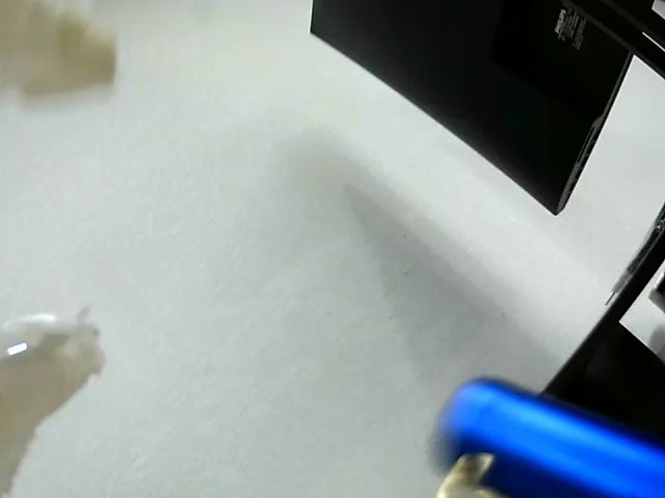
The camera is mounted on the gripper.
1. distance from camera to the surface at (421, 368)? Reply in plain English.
The distance from the camera to the surface at (421, 368) is 0.343 meters.
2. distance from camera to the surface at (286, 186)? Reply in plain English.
The distance from the camera to the surface at (286, 186) is 0.403 meters.
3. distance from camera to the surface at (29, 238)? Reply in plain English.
The distance from the camera to the surface at (29, 238) is 0.345 meters.
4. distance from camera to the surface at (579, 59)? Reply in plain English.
The distance from the camera to the surface at (579, 59) is 0.278 meters.
